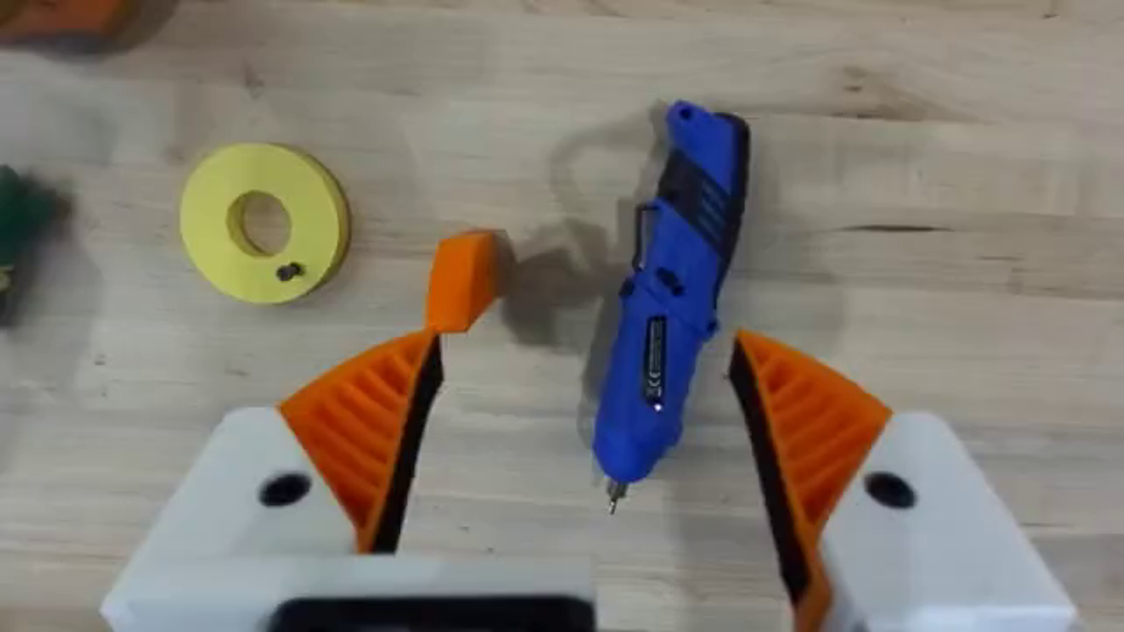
| the small dark screw near [287, 272] to the blue screwdriver near [677, 316] dist | 0.214 m |
| true width of the blue screwdriver | 0.051 m |
| length of the blue screwdriver | 0.201 m |
